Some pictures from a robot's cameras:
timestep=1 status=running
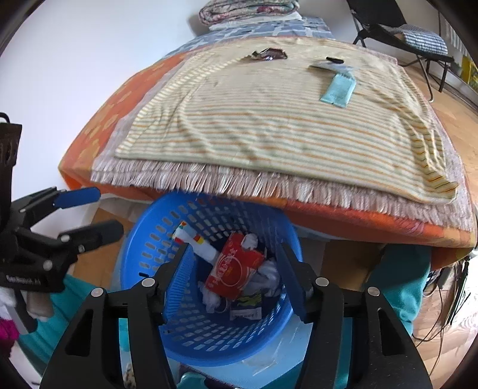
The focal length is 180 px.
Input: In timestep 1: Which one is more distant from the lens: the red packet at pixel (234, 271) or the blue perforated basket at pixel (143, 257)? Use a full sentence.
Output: Given the red packet at pixel (234, 271) and the blue perforated basket at pixel (143, 257), the farther one from the lens is the red packet.
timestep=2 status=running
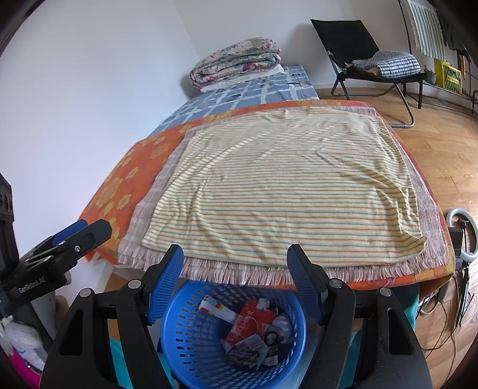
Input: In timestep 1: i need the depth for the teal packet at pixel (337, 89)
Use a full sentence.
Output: Relative to the camera, the teal packet at pixel (337, 89) sits at a depth of 7.9 inches.
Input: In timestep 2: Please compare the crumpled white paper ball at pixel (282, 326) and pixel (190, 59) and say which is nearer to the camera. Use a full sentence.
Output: Between the crumpled white paper ball at pixel (282, 326) and pixel (190, 59), the one that comes first in depth is the crumpled white paper ball at pixel (282, 326).
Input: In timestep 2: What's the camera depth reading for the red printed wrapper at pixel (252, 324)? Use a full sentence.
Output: Seen from the camera, the red printed wrapper at pixel (252, 324) lies at a depth of 14.6 inches.
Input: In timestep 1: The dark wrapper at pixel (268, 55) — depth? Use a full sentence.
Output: The dark wrapper at pixel (268, 55) has a depth from the camera of 11.2 inches.
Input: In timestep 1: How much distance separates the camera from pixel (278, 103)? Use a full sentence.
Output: By my estimate, pixel (278, 103) is 8.5 inches from the camera.
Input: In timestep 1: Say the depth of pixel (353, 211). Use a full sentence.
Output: The camera sees pixel (353, 211) at a depth of 5.5 inches.
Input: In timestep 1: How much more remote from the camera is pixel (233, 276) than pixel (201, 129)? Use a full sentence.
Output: Pixel (233, 276) is more remote from the camera than pixel (201, 129) by 5.4 inches.
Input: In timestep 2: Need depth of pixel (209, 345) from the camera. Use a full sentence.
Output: The distance from the camera to pixel (209, 345) is 13.5 inches.
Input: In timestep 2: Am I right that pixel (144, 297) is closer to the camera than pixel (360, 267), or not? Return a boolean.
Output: True
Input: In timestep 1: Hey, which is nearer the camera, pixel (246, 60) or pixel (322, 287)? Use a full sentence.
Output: The nearer to the camera, of pixel (246, 60) and pixel (322, 287), is pixel (322, 287).
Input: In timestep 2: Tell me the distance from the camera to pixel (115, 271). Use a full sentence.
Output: Pixel (115, 271) sits 29.0 inches from the camera.
